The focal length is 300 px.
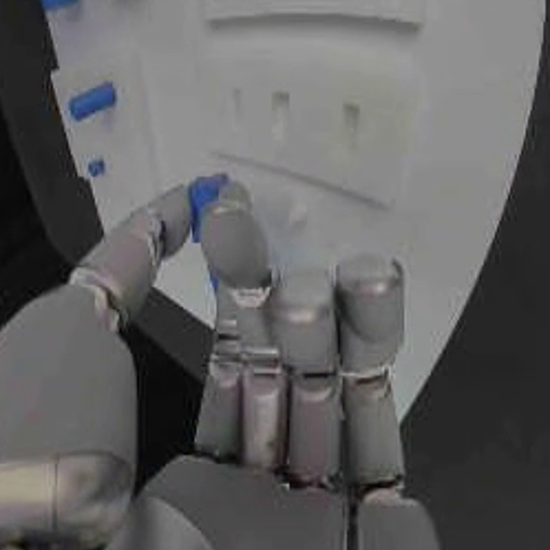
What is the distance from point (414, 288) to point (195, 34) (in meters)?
0.167

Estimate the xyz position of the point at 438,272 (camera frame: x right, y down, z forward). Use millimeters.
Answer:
(86, -1, 149)

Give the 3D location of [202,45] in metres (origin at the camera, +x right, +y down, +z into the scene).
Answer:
(-0.036, -0.109, 0.154)

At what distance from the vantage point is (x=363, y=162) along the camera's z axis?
0.139 meters

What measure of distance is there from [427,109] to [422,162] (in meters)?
0.019

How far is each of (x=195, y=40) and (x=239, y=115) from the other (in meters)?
0.047

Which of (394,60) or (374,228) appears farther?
(374,228)

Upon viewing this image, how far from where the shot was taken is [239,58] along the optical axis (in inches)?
5.63

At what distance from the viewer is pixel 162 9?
0.152 metres

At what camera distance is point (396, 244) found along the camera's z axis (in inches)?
6.12

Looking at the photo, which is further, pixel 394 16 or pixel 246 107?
pixel 246 107

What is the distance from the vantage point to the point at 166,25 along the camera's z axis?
6.15 inches

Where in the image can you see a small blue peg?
(206, 191)

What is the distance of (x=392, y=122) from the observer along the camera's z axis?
124mm

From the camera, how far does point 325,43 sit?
12.5 cm

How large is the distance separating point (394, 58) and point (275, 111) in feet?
0.208

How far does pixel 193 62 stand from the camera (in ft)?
0.536
